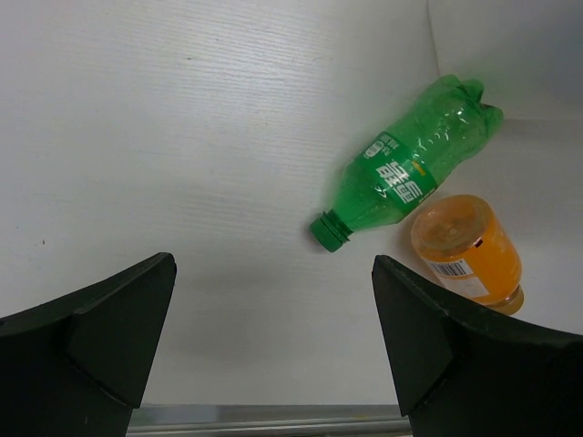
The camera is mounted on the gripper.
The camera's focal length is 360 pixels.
- Does hugging the right side of the frame give more or less clearance from the orange bottle at column 458, row 236 than hugging the left side?
- Less.
- If the photo is revealed on screen with a downward wipe, which of the green bottle at column 448, row 127 or the orange bottle at column 458, row 236 shows up first?
- The green bottle.
